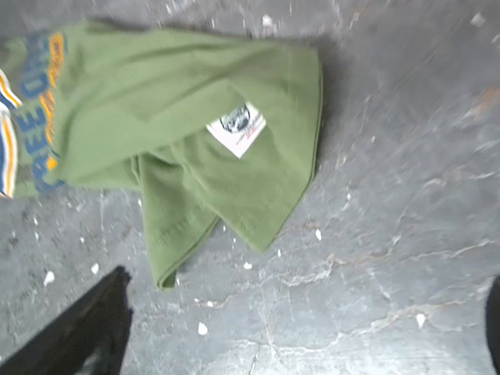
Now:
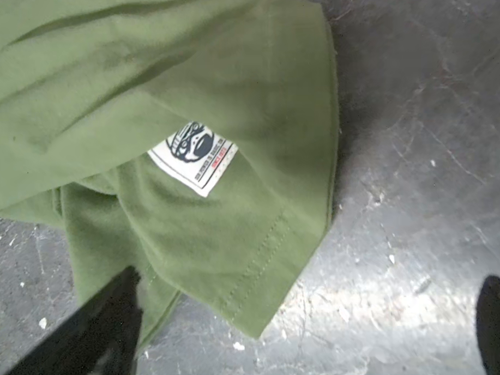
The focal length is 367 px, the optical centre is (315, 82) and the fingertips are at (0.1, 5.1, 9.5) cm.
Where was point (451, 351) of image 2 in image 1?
[380, 251]
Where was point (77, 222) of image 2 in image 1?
[149, 176]
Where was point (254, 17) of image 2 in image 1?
[281, 52]
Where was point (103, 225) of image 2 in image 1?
[165, 180]
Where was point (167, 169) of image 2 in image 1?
[219, 138]
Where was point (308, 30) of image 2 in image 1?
[311, 61]
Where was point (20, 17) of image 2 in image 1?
[130, 47]
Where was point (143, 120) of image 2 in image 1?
[217, 98]
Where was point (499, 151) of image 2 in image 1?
[407, 131]
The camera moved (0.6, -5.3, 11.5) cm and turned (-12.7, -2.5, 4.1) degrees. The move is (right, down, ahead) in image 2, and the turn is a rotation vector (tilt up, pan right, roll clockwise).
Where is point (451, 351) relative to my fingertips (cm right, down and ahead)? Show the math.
In image 1: (380, 251)
Lens distortion: small
Without the rotation = (380, 251) rotated by (12.7, 2.5, -4.1) degrees = (400, 156)
Shift in y = 156 − 351 = -195 px
Pixels from centre = 156 − 82 = 74 px
Depth = (focal length × move down − pixels from centre × move ahead) ÷ shift = (367 × (-5.3) − 74 × 11.5) ÷ (-195) = (-1945.1 − 851) ÷ (-195) = -2796.1 ÷ (-195) = 14.3 cm
Right of the camera ≈ 5.3 cm
Down from the camera ≈ 9.8 cm
From the fingertips = (right, down, depth) − fingertips = (5.3, 9.8, 14.3) − (0.1, 5.1, 9.5) = (5.2, 4.7, 4.8) cm
Would the fingertips close on that exact spot? no
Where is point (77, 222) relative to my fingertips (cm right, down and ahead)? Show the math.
In image 1: (149, 176)
Lens distortion: small
Without the rotation = (149, 176) rotated by (12.7, 2.5, -4.1) degrees = (177, 102)
Shift in y = 102 − 222 = -120 px
Pixels from centre = 102 − 82 = 20 px
Depth = (focal length × move down − pixels from centre × move ahead) ÷ shift = (367 × (-5.3) − 20 × 11.5) ÷ (-120) = (-1945.1 − 230) ÷ (-120) = -2175.1 ÷ (-120) = 18.1 cm
Right of the camera ≈ -11.7 cm
Down from the camera ≈ 6.5 cm
From the fingertips = (right, down, depth) − fingertips = (-11.7, 6.5, 18.1) − (0.1, 5.1, 9.5) = (-11.8, 1.4, 8.6) cm
Would the fingertips close on that exact spot? no
